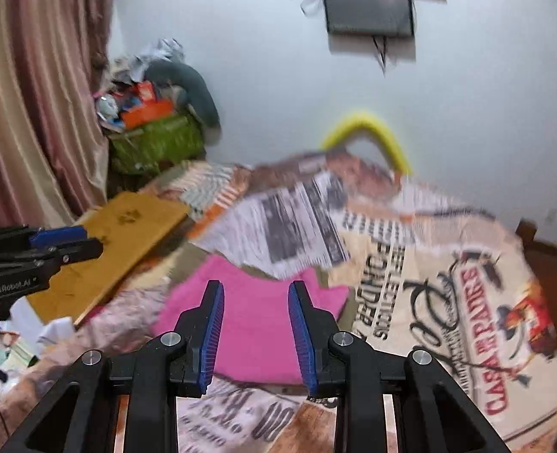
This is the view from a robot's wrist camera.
Depth of the spot at pixel 422,103 from the viewer (metres)?
1.021 m
Is the spot at pixel 262,207 nearer to the camera than the spot at pixel 439,36, or the other way round?
the spot at pixel 262,207
Calculate the distance from the spot at pixel 439,36 to the spot at pixel 407,53. Answer in metres.
0.198 m
Estimate the real-world distance between the spot at pixel 346,362 and the spot at pixel 262,207. Answer in metres.
0.533 m
Of the two, the spot at pixel 445,144 and the spot at pixel 346,362, which is closest to the camera?
the spot at pixel 346,362
